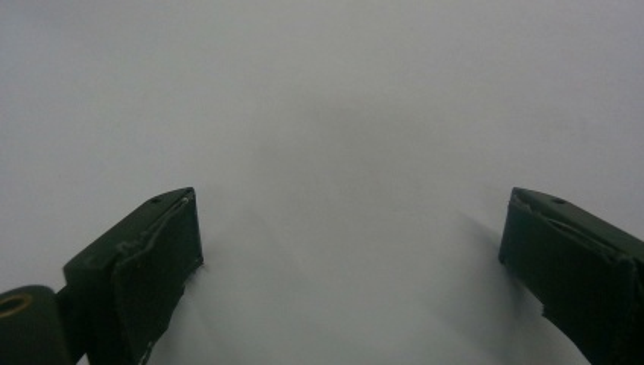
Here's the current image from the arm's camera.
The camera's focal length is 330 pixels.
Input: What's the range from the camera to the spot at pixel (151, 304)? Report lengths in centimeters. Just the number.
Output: 6.3
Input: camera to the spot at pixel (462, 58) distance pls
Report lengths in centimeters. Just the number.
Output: 14.7
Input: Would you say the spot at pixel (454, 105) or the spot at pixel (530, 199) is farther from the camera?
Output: spot at pixel (454, 105)
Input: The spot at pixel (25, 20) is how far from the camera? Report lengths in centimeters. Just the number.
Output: 16.7
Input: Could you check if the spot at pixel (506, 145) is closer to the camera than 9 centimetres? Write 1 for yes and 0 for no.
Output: 0
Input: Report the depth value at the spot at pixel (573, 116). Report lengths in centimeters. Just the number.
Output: 13.1
